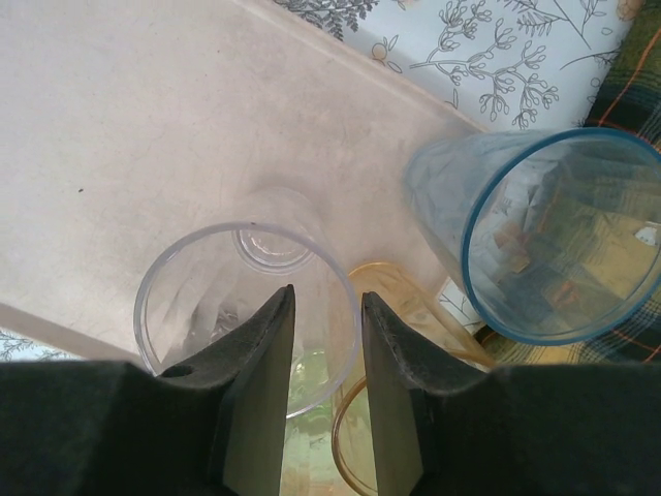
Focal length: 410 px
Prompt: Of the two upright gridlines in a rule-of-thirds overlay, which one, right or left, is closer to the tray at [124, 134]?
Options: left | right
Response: left

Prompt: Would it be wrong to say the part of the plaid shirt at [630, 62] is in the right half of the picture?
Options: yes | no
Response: no

